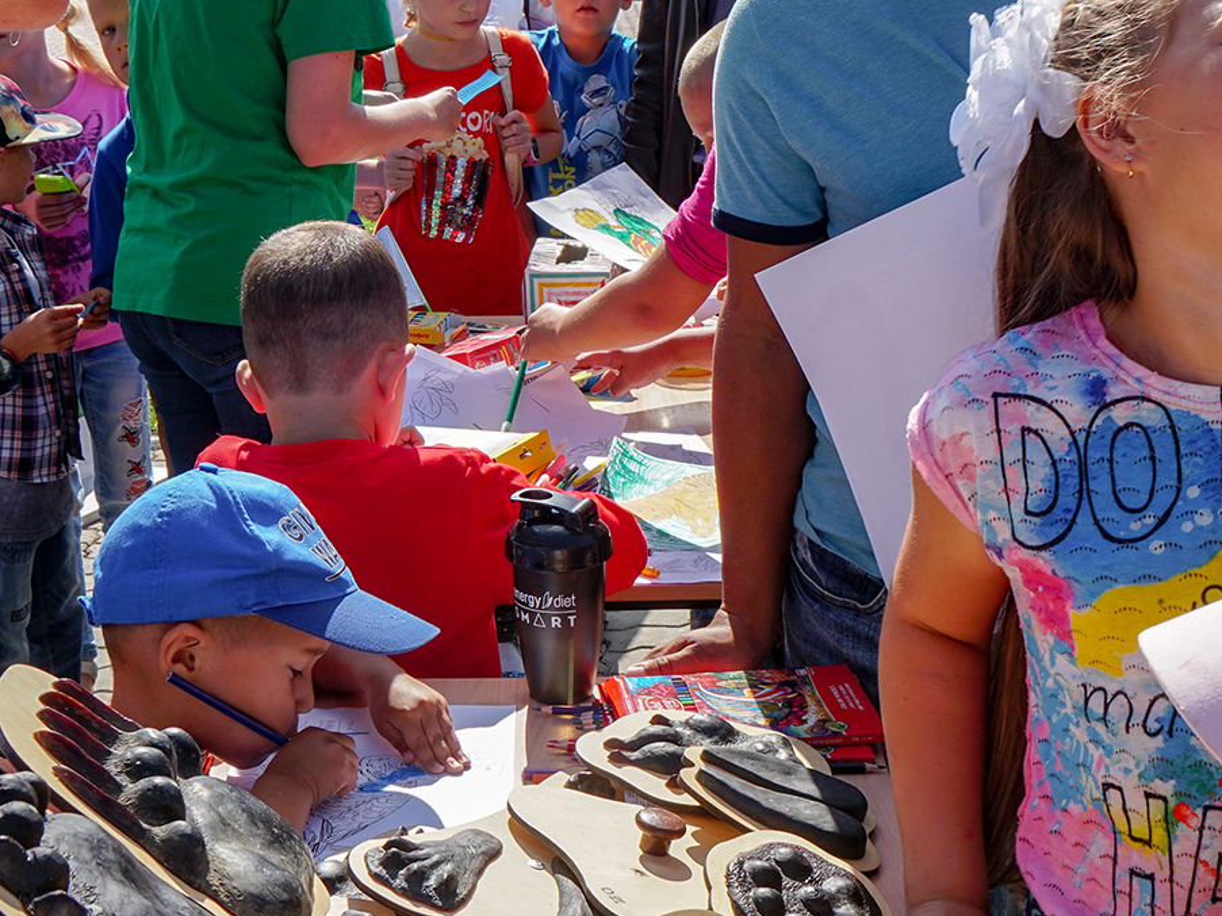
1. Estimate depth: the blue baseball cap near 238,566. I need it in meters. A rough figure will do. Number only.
1.37
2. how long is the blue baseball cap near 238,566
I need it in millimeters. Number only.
256
